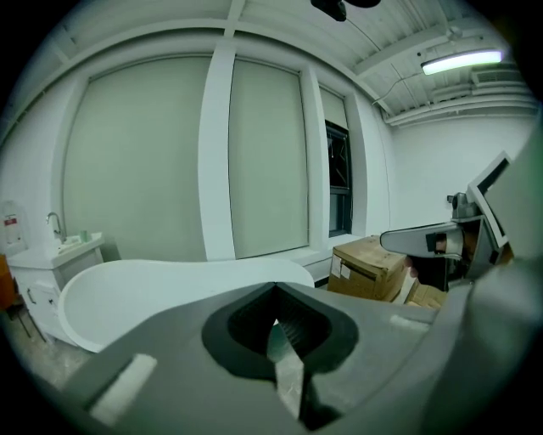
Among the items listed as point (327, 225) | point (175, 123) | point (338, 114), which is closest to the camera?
point (175, 123)

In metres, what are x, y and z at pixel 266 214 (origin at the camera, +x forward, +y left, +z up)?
(1.104, 0.057, 0.046)

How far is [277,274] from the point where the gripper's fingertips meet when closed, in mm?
802

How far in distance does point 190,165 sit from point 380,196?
7.646ft

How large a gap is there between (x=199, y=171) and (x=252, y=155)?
44.6cm

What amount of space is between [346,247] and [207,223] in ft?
3.47

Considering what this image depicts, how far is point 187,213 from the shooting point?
2.738 ft

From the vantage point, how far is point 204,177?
0.75m

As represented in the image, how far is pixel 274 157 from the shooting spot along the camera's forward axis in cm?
106.5

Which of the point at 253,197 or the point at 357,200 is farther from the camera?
the point at 357,200

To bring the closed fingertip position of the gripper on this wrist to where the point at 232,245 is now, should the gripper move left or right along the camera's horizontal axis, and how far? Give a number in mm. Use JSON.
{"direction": "left", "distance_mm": 297}

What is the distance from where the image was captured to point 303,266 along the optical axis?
1125 mm

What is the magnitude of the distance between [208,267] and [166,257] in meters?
0.38

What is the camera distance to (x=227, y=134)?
776 mm

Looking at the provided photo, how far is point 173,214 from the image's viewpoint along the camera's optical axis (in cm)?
79.4

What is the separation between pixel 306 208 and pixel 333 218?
759 millimetres

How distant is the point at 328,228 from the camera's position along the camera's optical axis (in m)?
1.18

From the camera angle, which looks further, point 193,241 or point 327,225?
point 327,225

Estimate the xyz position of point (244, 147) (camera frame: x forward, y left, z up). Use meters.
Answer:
(0.950, 0.232, 0.588)

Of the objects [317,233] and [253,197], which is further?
[317,233]

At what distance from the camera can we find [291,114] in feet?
3.50

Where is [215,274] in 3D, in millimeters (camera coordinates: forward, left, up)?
(781, 390, -369)

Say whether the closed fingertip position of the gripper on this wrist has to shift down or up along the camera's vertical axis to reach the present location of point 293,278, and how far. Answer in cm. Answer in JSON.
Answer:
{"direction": "down", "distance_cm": 30.9}

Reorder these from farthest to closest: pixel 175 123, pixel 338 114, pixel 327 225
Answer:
1. pixel 338 114
2. pixel 327 225
3. pixel 175 123

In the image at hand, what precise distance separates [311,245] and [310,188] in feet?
1.89

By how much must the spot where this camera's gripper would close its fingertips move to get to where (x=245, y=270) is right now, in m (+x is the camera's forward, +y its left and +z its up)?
(0.751, 0.204, -0.304)

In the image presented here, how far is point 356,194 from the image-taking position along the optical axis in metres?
1.56
